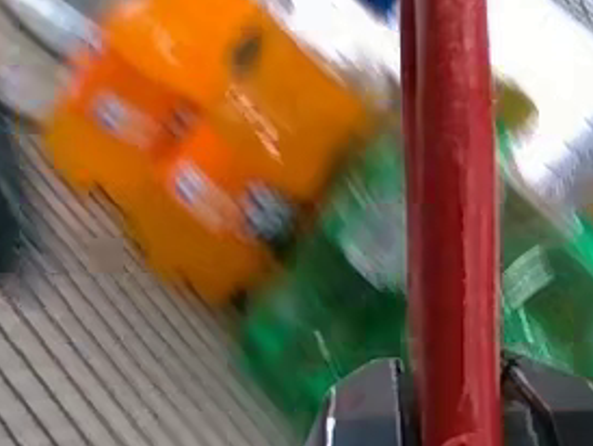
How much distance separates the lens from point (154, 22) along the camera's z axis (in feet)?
1.273

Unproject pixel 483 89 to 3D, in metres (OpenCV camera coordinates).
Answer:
(0.016, -0.011, 0.072)

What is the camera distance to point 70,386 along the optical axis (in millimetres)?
288

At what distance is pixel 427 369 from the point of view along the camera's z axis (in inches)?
2.61

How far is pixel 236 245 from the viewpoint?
0.378m

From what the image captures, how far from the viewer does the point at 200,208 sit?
37.3cm

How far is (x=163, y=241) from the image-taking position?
0.385m

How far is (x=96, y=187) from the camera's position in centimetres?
40.0

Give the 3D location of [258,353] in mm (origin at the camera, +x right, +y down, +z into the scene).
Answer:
(-16, 57, 367)

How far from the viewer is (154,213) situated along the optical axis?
15.18 inches

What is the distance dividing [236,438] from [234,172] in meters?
0.114

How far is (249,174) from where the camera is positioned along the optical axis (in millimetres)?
371

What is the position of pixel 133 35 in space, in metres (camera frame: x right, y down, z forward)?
(-0.070, -0.081, 0.388)
